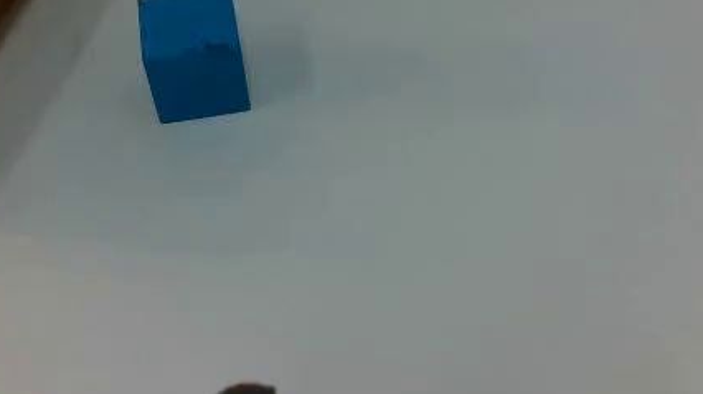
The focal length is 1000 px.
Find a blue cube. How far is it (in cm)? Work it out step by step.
Position in the image: (187, 28)
Edge pixels: (144, 61), (239, 46)
Span in the image = √((239 − 144)² + (61 − 46)²) = 96 px
True span ≈ 4.7 cm
Depth = focal length × true span ÷ span in the image = 1000 × 4.7 ÷ 96 = 49.0 cm
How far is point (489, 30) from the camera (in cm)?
56.7
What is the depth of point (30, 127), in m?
0.540
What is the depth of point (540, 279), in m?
0.457
